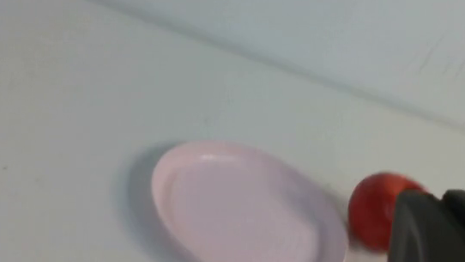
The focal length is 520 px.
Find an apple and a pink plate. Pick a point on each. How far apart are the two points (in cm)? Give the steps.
Apple: pixel (377, 209), depth ≈ 49.6 cm
Pink plate: pixel (245, 216), depth ≈ 48.7 cm
Offset across the image ≈ 12.6 cm
Depth offset = 49.6 - 48.7 = 0.9 cm
Total distance = √(offset across the image² + depth offset²) = √(12.6² + 0.9²) = 12.6 cm
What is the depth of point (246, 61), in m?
0.800
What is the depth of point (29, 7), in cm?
67.3
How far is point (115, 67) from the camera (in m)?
0.630
